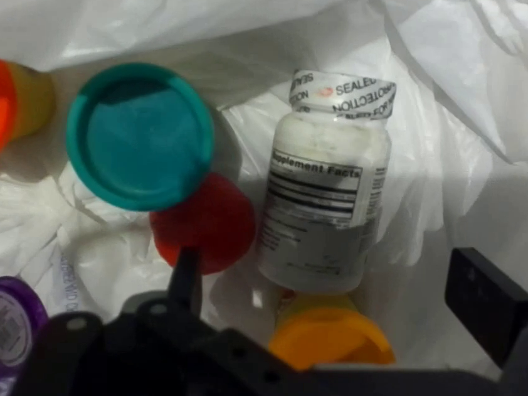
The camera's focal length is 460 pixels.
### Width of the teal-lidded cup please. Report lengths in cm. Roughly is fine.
Roughly 5 centimetres.

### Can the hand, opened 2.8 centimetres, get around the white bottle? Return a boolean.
False

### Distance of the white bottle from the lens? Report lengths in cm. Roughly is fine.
Around 16 centimetres.

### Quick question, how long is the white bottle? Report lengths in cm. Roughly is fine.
Somewhere around 8 centimetres.

